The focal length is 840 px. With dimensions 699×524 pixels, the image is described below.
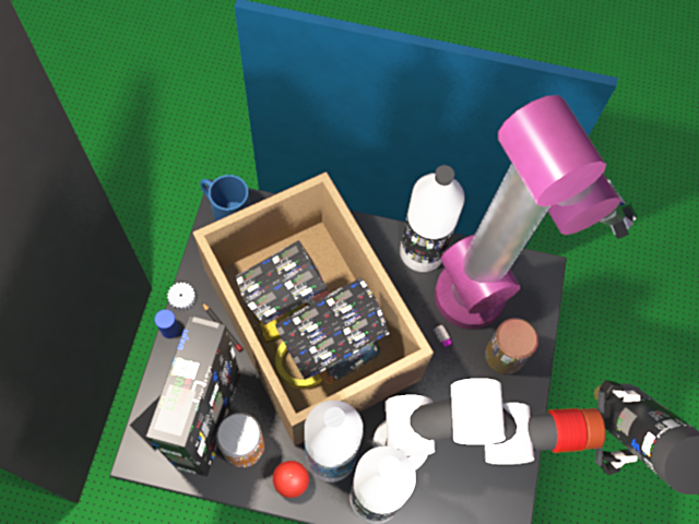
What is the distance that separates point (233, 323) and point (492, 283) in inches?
18.70

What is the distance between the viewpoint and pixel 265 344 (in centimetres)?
155.5

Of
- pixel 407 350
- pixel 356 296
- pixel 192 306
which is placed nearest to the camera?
pixel 356 296

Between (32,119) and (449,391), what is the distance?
882mm

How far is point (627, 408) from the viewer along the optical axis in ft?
4.341

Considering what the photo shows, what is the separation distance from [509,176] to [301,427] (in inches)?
20.93

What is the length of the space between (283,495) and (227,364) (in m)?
0.245

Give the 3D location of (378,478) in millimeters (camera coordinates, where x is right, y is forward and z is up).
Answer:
(41, 1194, -308)

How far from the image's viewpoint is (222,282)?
1.421 m

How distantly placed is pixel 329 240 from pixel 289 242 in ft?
0.252

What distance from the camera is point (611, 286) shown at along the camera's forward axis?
249.4cm

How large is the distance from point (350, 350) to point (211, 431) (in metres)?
0.264

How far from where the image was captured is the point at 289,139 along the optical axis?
2046 millimetres

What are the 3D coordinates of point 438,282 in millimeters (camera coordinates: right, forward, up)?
(168, 1584, -38)

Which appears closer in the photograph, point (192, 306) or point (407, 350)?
point (407, 350)

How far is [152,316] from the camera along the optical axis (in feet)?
7.891

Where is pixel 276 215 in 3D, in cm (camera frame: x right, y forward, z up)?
(-13.2, 153.0, 8.4)

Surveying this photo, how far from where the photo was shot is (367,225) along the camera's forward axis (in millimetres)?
1661

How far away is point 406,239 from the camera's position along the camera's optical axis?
1.552 metres

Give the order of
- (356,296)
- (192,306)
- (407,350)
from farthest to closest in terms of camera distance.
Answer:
1. (192,306)
2. (407,350)
3. (356,296)

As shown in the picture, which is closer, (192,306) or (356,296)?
(356,296)

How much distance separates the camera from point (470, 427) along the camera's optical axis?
1202 millimetres
